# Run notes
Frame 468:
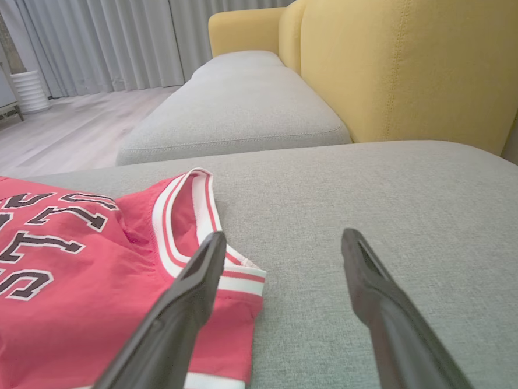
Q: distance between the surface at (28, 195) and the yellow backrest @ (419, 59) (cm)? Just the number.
61.1

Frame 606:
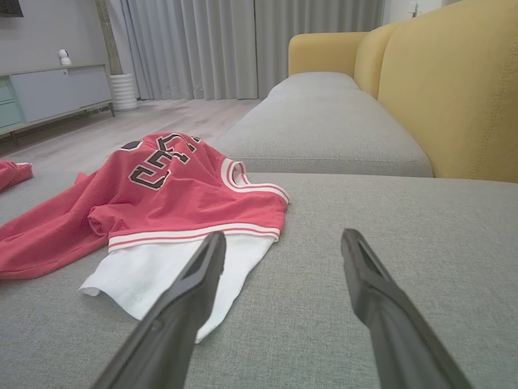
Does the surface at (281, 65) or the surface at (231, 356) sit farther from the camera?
surface at (281, 65)

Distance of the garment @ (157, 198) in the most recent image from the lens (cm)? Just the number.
32.9

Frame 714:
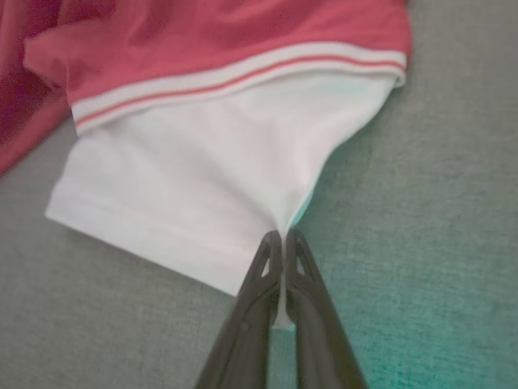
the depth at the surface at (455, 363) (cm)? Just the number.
8.5

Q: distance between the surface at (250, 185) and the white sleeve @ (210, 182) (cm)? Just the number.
2.0

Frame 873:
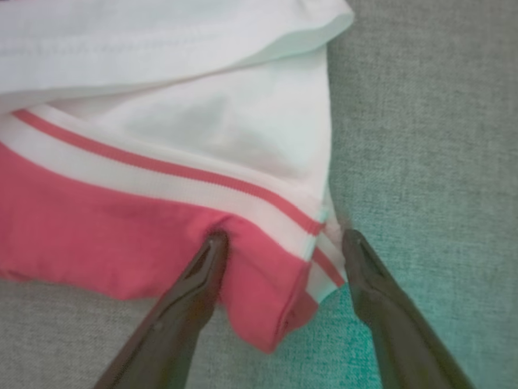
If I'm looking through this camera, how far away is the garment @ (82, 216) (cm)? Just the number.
9.6

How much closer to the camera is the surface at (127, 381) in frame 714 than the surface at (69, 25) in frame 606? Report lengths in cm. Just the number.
280.4

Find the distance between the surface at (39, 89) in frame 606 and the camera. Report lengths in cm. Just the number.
225.1

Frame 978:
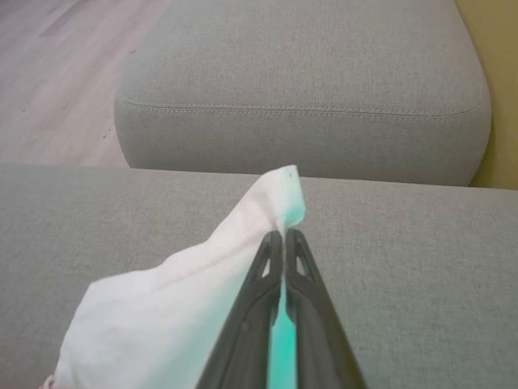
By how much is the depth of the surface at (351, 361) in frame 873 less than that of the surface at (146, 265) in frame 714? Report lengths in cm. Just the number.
2.9

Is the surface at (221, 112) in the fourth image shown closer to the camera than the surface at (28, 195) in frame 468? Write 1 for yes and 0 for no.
1

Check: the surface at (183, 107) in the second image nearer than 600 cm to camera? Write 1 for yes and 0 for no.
1

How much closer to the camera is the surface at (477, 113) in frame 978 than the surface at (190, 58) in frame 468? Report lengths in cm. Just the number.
325.2

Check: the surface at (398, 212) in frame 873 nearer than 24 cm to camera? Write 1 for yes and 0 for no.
1

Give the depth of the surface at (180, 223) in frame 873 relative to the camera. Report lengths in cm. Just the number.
9.7

